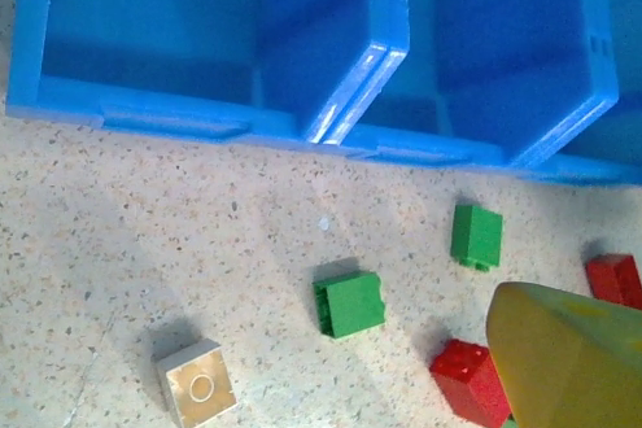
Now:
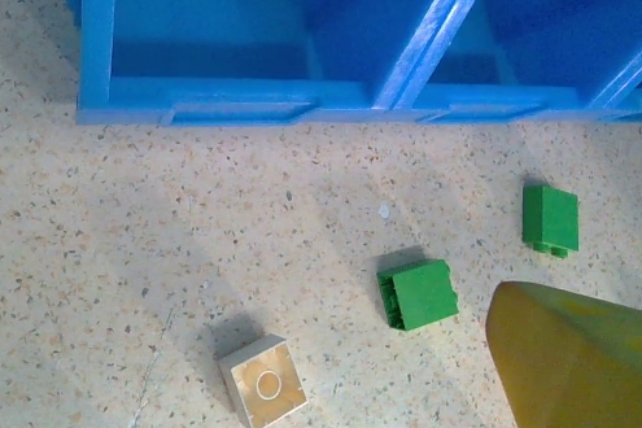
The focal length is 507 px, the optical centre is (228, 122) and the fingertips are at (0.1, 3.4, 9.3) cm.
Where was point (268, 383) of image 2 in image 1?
[201, 386]
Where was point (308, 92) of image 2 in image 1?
[239, 117]
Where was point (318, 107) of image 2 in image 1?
[248, 132]
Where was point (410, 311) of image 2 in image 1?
[341, 319]
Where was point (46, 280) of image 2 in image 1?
out of view
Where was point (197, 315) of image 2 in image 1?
[138, 319]
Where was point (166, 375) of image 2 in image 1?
[104, 376]
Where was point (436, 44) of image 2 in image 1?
[366, 90]
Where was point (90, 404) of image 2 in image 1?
[26, 402]
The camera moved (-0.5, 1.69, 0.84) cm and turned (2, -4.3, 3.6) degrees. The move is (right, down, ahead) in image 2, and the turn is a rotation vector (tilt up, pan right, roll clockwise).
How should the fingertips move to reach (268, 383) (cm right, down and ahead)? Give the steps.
Match in image 1: (201, 386)
Lens distortion: small
Without the rotation = (201, 386) rotated by (-2, 4.3, -3.6) degrees = (256, 409)
Disparity in y = 409 - 383 = 26 px
Pixels from centre = 409 - 122 = 287 px
Depth = (focal length * move down - pixels from centre * move ahead) / disparity = (507 * 1.69 - 287 * 0.84) / 26 = (856.83 - 241.08) / 26 = 615.75 / 26 = 23.7 cm
Right of the camera = (x - centre x) * depth / focal length = (268 - 228) * 23.7 / 507 = 1.9 cm
Down from the camera = (y - centre y) * depth / focal length = (383 - 122) * 23.7 / 507 = 12.2 cm
Offset = (right, down, depth) - fingertips = (1.9, 12.2, 23.7) - (0.1, 3.4, 9.3) = (1.8, 8.8, 14.4) cm
Between the fingers? no
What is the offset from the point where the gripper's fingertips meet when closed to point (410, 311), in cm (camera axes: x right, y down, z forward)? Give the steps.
Match in image 1: (341, 319)
Lens distortion: small
Without the rotation = (341, 319) rotated by (-2, 4.3, -3.6) degrees = (397, 335)
Disparity in y = 335 - 311 = 24 px
Pixels from centre = 335 - 122 = 213 px
Depth = (focal length * move down - pixels from centre * move ahead) / disparity = (507 * 1.69 - 213 * 0.84) / 24 = (856.83 - 178.92) / 24 = 677.91 / 24 = 28.2 cm
Right of the camera = (x - centre x) * depth / focal length = (410 - 228) * 28.2 / 507 = 10.1 cm
Down from the camera = (y - centre y) * depth / focal length = (311 - 122) * 28.2 / 507 = 10.5 cm
Offset = (right, down, depth) - fingertips = (10.1, 10.5, 28.2) - (0.1, 3.4, 9.3) = (10.0, 7.1, 18.9) cm
Between the fingers? no
